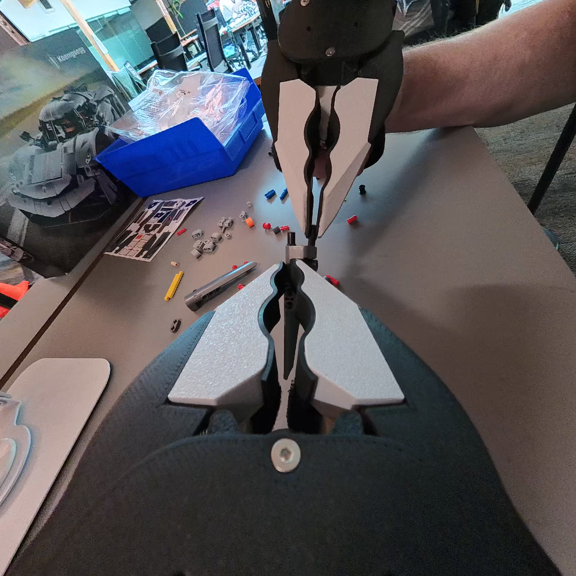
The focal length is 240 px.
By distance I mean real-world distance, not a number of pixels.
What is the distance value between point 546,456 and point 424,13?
81.18 inches

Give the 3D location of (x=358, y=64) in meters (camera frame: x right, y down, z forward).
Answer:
(0.046, -0.145, 0.156)

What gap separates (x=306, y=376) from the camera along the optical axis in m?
0.070

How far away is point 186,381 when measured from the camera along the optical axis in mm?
68

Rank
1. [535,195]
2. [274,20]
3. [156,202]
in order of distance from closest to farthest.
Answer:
[156,202] → [535,195] → [274,20]

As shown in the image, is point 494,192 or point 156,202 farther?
point 156,202

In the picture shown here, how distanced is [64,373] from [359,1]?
16.78 inches

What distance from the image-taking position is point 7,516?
7.66 inches

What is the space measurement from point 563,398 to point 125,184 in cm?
69.3

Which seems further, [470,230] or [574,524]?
[470,230]

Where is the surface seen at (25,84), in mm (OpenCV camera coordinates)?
(-428, -332, 394)

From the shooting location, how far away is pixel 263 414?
0.568 feet

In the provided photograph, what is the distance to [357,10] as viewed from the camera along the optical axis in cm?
15.0

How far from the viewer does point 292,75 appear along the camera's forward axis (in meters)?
0.159

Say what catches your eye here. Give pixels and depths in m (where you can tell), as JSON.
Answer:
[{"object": "grey table", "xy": [436, 249], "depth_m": 0.203}, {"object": "long black lego beam", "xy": [289, 314]}, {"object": "blue bin", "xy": [187, 149], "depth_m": 0.412}, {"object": "grey tube", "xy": [218, 285], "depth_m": 0.258}, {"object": "small grey connector", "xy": [300, 250], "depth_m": 0.143}, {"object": "yellow axle", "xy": [173, 285], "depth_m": 0.299}]

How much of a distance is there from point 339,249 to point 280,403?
151mm

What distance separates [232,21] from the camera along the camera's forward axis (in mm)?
4485

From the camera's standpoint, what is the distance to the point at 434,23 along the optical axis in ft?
4.245
